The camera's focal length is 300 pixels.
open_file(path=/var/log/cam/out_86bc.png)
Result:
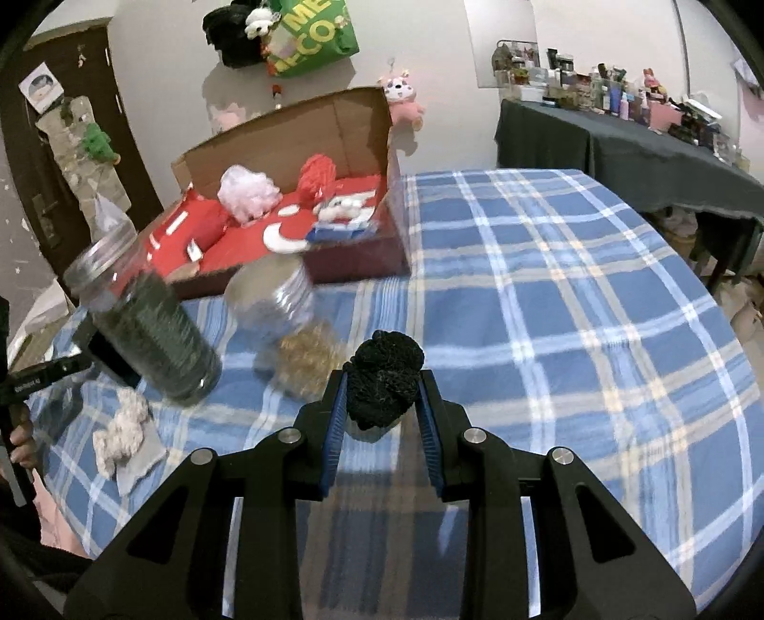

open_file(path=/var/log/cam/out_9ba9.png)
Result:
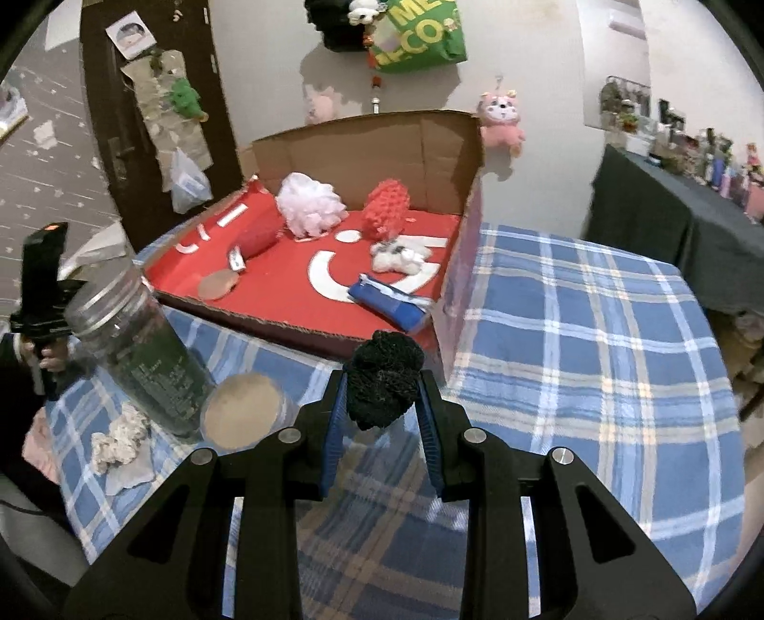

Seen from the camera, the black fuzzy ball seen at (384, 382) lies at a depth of 4.3 inches.
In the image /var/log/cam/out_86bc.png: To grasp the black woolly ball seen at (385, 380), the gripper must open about 1.1 inches.
